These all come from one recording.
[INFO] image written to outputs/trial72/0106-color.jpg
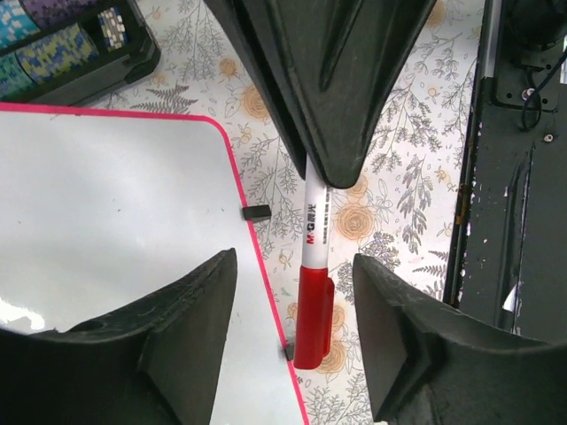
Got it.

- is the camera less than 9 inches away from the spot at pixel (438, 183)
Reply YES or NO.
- NO.
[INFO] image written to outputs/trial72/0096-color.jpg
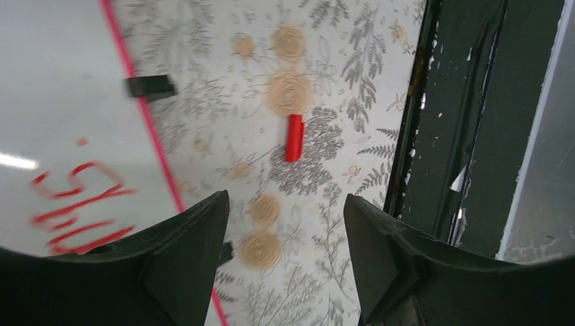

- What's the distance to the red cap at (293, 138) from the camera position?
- Approximately 10.1 inches.
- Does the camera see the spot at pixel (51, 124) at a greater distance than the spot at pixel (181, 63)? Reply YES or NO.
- NO.
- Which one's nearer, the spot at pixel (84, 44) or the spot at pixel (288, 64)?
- It's the spot at pixel (84, 44).
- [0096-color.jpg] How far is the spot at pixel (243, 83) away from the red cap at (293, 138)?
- Somewhere around 2.5 inches.
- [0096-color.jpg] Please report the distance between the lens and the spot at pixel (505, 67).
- It's about 10.8 inches away.
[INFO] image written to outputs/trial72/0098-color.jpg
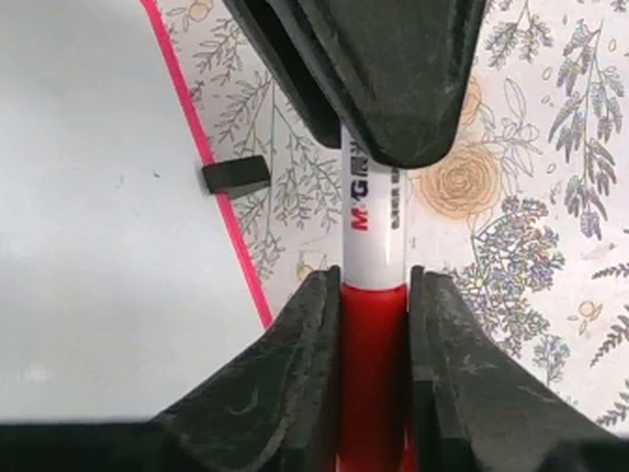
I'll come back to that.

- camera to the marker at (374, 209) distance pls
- About 4.7 inches.
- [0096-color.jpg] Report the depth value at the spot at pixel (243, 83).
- About 9.9 inches.
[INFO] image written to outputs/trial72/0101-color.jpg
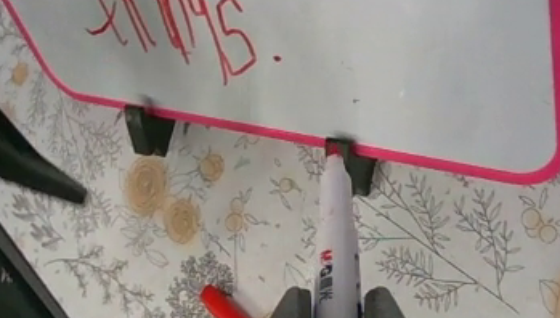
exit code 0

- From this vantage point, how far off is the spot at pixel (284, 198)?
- It's roughly 15.5 inches from the lens.
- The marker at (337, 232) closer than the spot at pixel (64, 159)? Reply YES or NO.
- YES.
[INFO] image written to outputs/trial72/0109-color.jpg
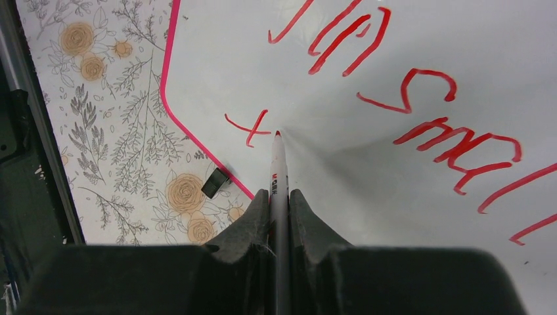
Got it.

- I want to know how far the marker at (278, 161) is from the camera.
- Close to 6.2 inches.
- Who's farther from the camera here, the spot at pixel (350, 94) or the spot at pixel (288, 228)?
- The spot at pixel (350, 94) is further.
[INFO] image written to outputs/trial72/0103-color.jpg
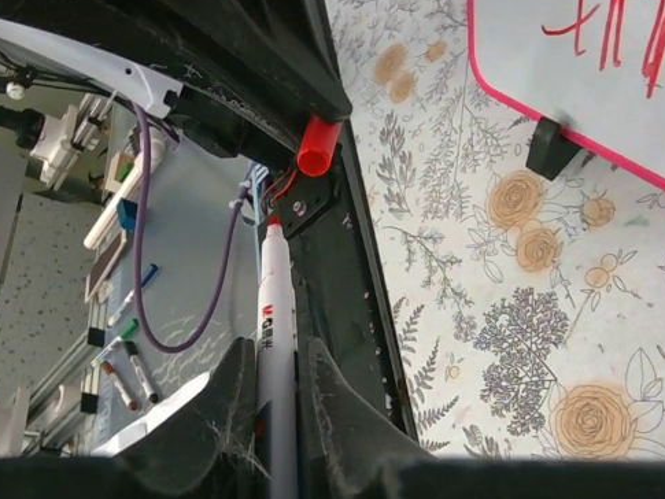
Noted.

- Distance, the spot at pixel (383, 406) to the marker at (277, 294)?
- About 11.0 inches.
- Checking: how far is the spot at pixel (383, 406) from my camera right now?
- I'd say 16.2 inches.
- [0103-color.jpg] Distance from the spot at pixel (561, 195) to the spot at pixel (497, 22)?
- approx 4.3 inches
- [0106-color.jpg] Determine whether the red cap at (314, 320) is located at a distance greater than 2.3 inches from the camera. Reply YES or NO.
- YES.
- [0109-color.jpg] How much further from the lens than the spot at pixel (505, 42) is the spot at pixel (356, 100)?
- Something like 1.8 inches.
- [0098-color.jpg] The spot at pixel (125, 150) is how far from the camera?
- Estimated at 13.7 inches.
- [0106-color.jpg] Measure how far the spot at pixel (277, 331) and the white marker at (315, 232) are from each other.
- 10.8 inches or so.
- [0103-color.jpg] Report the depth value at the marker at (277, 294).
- It's 6.1 inches away.
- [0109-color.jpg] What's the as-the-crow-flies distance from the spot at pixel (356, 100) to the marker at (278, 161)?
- Around 2.2 inches, point to point.
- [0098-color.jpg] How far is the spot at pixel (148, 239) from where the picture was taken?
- Around 13.5 inches.
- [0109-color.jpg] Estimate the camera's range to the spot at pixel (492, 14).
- That's 4.3 inches.
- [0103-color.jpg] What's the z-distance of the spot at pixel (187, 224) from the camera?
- Maybe 30.3 inches.
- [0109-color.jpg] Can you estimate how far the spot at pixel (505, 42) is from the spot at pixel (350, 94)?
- They're about 2.7 inches apart.
